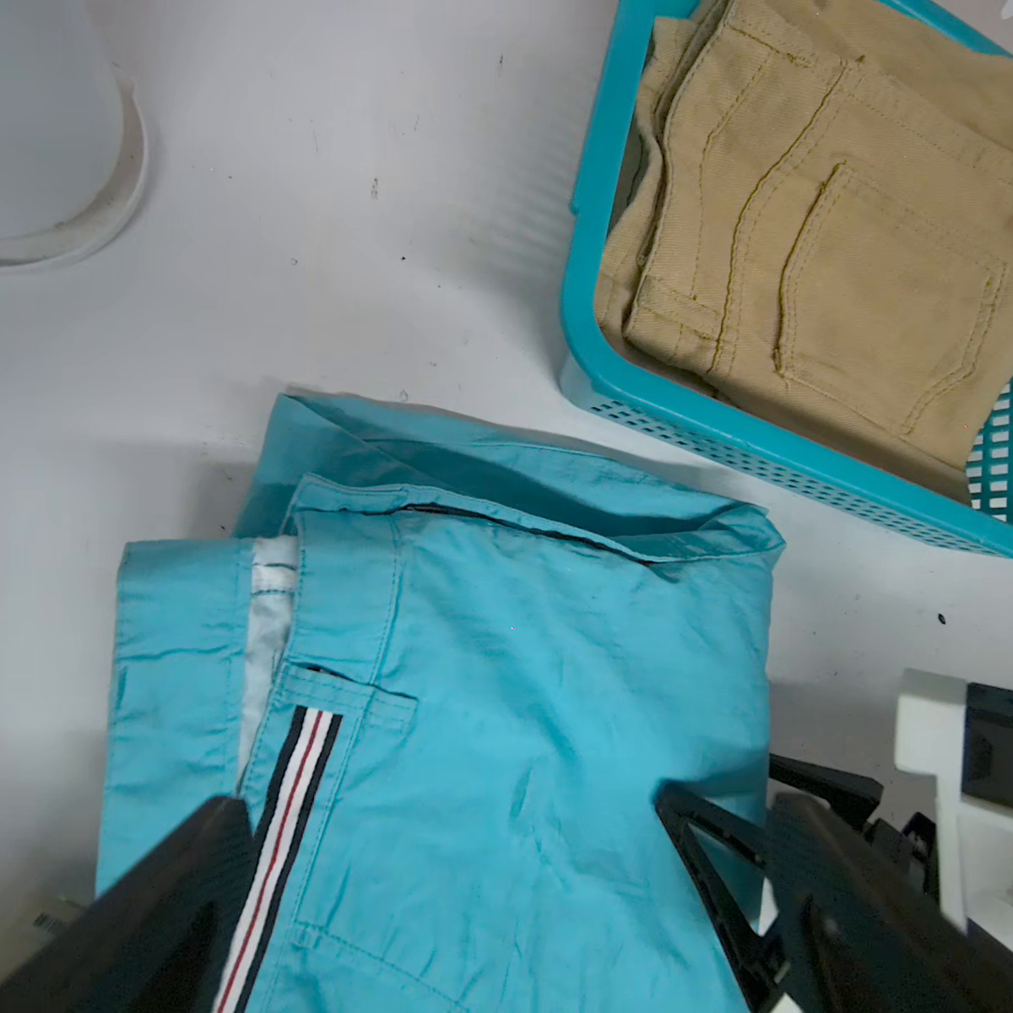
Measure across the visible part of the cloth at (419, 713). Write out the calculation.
Physical size ≈ 27.1 cm
Opposite edges: (119, 692), (767, 739)
Size in the image = √((767 − 119)² + (739 − 692)²) = 650 px
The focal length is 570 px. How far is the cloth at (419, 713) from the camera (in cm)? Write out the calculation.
Distance = focal length × physical size / size in the image = 570 × 27.1 / 650 = 23.8 cm
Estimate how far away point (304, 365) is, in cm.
28.0
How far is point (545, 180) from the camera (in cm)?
33.4
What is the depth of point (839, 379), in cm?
32.9
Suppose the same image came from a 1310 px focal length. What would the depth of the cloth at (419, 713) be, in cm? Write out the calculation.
Distance = focal length × physical size / size in the image = 1310 × 27.1 / 650 = 54.6 cm
